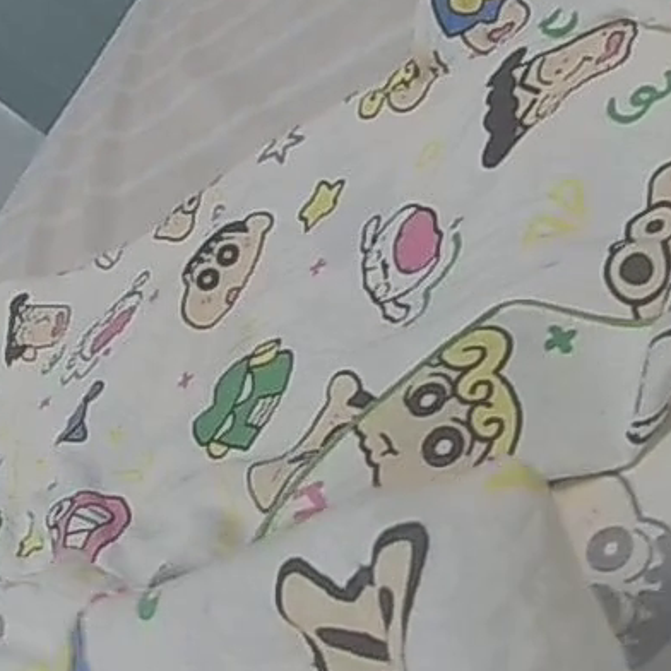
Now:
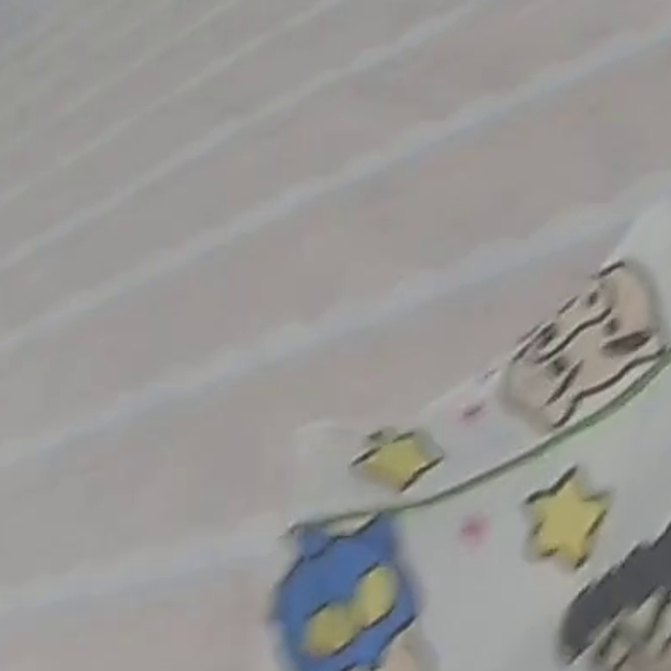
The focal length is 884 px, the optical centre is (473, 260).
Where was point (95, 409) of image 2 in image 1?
[332, 0]
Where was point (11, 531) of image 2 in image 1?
[260, 79]
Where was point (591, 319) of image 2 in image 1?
out of view
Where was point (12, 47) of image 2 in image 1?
out of view
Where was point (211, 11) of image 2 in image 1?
out of view
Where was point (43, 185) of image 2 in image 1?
out of view
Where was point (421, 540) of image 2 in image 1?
out of view
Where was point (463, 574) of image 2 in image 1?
out of view
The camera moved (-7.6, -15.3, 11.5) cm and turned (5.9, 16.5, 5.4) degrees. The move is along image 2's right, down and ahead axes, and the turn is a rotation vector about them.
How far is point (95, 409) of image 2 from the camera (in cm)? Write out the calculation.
Match in image 1: (332, 0)
Lens distortion: too large to triangulate
Depth by eye: about 36.5 cm
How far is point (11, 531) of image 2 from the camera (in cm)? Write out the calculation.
Match in image 1: (260, 79)
Lens distortion: too large to triangulate
Depth by eye: about 34.5 cm
